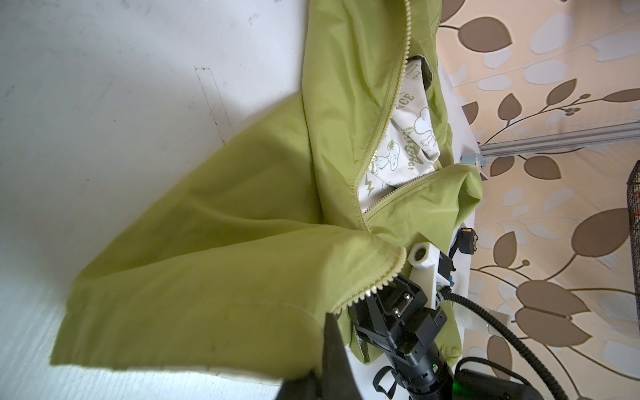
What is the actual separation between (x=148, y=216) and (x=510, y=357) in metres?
0.90

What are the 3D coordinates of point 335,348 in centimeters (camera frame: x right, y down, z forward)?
(0.5, 4.6, 7.4)

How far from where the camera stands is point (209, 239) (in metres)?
0.17

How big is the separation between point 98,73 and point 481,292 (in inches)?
36.99

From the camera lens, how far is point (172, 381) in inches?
6.38

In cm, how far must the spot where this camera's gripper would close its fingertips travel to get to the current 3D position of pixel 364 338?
19.5

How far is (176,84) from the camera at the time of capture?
16.5cm

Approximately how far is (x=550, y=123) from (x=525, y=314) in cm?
52.3

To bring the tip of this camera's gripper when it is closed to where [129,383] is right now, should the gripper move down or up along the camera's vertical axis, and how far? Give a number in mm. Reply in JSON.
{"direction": "down", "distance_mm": 61}

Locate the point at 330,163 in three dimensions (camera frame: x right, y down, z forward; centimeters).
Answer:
(1.1, -3.6, 23.4)

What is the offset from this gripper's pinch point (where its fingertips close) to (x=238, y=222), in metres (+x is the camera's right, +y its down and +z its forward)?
(-0.065, -0.034, 0.084)

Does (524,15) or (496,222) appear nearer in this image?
(524,15)

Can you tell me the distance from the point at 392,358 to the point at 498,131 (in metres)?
0.81

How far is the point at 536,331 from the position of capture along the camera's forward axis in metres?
0.60

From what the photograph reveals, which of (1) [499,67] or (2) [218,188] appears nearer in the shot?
(2) [218,188]

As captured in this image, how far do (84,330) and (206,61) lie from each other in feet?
0.60

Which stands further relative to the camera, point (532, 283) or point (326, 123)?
point (532, 283)

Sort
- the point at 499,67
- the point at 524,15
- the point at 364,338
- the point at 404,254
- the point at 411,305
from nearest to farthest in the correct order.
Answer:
the point at 404,254 → the point at 411,305 → the point at 364,338 → the point at 524,15 → the point at 499,67

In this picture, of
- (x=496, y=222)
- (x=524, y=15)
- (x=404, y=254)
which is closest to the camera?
(x=404, y=254)

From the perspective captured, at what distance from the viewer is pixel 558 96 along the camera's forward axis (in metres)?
0.57

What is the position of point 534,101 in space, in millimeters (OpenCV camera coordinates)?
(584, -250, 604)

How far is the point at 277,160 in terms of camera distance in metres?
0.21

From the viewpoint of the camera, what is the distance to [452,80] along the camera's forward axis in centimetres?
61.3

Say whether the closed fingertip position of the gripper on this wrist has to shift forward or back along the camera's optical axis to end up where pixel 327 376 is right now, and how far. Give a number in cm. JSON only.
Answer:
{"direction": "back", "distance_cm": 2.9}

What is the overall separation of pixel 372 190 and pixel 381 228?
0.05m

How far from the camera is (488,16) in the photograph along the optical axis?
459 mm

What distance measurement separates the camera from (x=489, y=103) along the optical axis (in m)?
0.65
